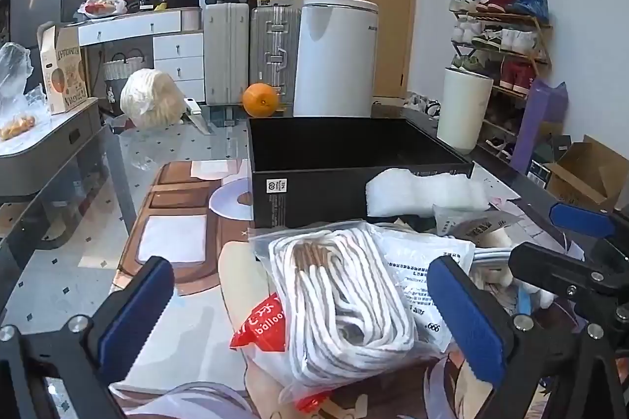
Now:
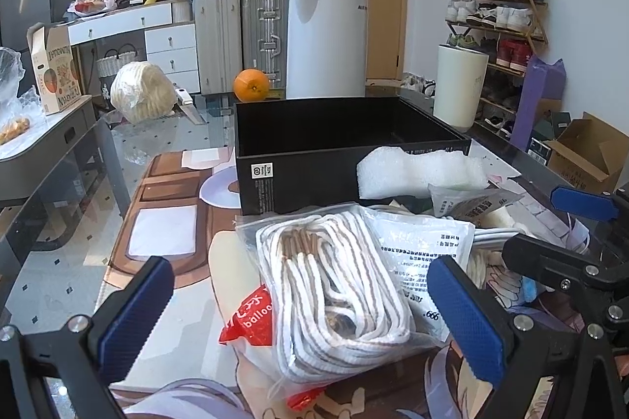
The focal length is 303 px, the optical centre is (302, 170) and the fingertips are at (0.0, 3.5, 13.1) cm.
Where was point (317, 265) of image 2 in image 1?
[327, 277]
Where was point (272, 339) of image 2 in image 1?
[284, 345]
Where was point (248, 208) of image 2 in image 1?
[261, 221]
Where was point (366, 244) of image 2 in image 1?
[374, 259]
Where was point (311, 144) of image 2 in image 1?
[322, 162]
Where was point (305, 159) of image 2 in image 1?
[317, 176]
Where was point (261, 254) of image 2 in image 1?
[274, 265]
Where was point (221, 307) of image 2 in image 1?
[231, 314]
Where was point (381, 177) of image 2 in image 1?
[389, 196]
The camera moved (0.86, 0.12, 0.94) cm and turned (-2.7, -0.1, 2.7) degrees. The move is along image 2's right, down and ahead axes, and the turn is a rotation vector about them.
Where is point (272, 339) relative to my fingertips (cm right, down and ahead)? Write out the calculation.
In image 1: (284, 345)
Lens distortion: too large to triangulate
Depth by eye ≈ 12.6 cm
Right of the camera ≈ -1.4 cm
Down from the camera ≈ 8.0 cm
From the fingertips = (right, down, depth) − fingertips = (-1.4, 8.0, 12.6) − (0.0, 3.5, 13.1) = (-1.4, 4.5, -0.5) cm
Between the fingers? no
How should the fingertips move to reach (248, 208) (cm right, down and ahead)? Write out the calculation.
In image 1: (261, 221)
Lens distortion: small
With the camera's turn undone = (261, 221) rotated by (2.7, 0.1, -2.7) degrees = (264, 208)
Shift in x = 264 − 248 = 16 px
Pixels from centre = 264 − 302 = -38 px
Depth = (focal length × move right − pixels from centre × move ahead) / shift = (303 × 0.86 − (-38) × 0.94) / 16 = (260.58 − (-35.72)) / 16 = 296.3 / 16 = 18.5 cm
Right of the camera = (x − centre x) × depth / focal length = (248 − 302) × 18.5 / 303 = -3.3 cm
Down from the camera = (y − centre y) × depth / focal length = (208 − 170) × 18.5 / 303 = 2.3 cm
From the fingertips = (right, down, depth) − fingertips = (-3.3, 2.3, 18.5) − (0.0, 3.5, 13.1) = (-3.3, -1.2, 5.4) cm
Between the fingers? no
